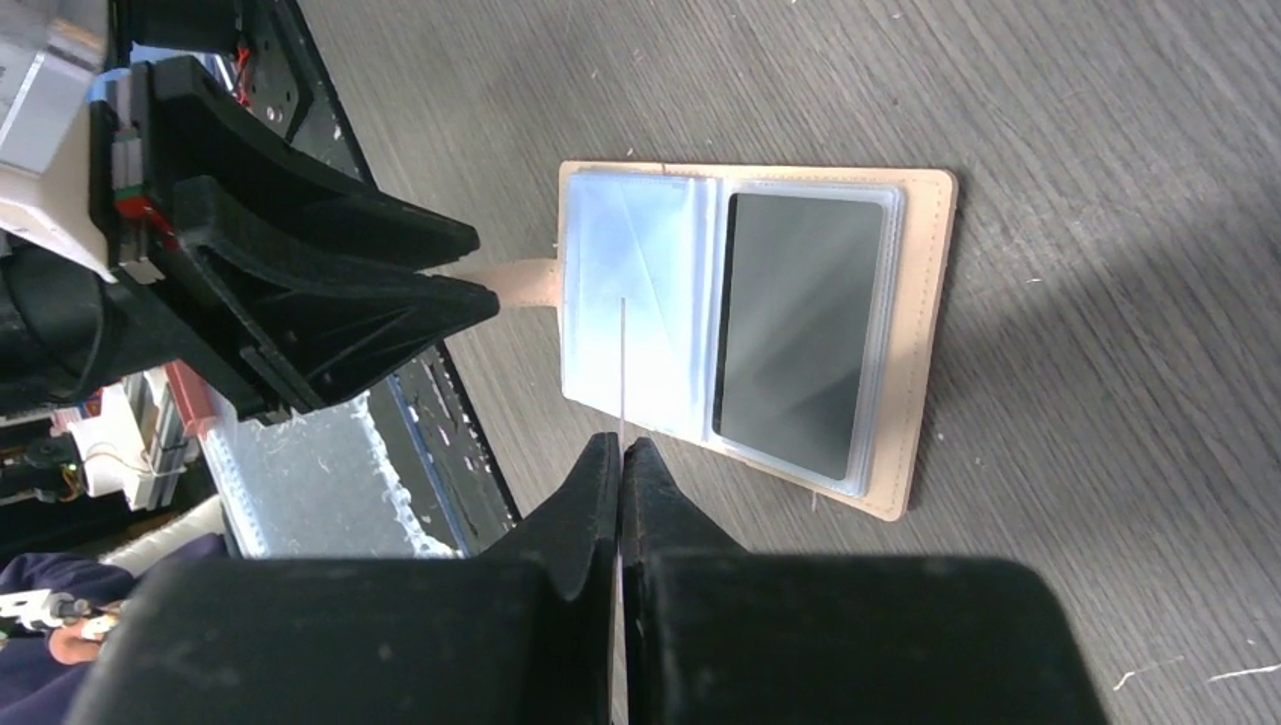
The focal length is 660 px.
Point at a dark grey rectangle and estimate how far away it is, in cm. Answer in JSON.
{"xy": [802, 242], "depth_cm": 20.1}
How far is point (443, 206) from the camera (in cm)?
34.0
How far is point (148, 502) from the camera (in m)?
0.97
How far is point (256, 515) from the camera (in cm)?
68.9
